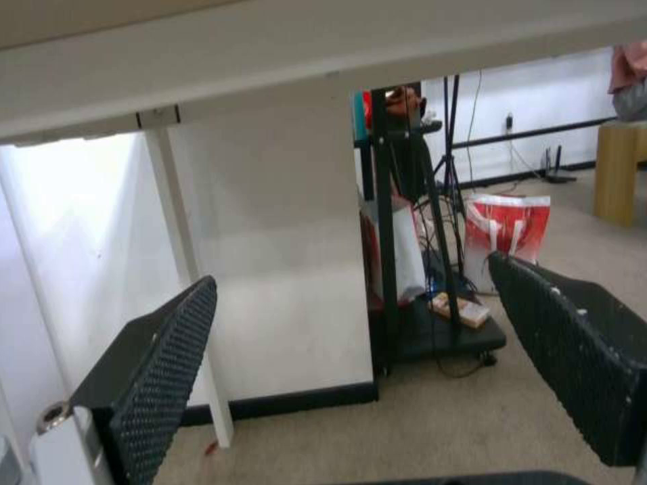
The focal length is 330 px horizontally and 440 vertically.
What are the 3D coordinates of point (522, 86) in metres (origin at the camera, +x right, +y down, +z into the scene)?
(1.653, -0.969, 2.717)

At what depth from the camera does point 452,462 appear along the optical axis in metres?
0.769

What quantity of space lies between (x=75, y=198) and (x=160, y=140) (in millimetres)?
348

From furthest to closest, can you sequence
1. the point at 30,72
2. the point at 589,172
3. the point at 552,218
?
the point at 589,172 > the point at 552,218 > the point at 30,72

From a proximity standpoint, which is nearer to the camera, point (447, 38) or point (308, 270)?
point (447, 38)

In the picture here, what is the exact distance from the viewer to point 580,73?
2.680 meters

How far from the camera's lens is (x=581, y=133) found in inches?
108.93

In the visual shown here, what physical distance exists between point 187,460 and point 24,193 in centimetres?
68.2

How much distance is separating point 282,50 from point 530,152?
3181mm

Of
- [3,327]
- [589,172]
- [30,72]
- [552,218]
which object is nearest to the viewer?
[30,72]

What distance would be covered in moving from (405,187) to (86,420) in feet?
3.896

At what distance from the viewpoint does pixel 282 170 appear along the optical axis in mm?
826

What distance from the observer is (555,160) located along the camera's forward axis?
2.814 meters

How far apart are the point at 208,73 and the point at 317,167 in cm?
59.1

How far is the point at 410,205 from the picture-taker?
1129 mm

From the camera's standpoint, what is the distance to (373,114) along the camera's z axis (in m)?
0.918

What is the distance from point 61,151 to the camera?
0.829 metres

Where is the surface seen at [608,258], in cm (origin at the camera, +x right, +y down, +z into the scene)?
(129.8, 5.3, 147.8)

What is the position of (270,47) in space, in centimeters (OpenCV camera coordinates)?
(-3.7, -10.3, 23.2)

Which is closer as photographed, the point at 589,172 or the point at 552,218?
the point at 552,218

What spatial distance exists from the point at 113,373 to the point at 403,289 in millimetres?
1099

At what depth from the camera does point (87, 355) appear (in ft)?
3.169

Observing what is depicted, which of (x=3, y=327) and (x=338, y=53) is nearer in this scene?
(x=338, y=53)
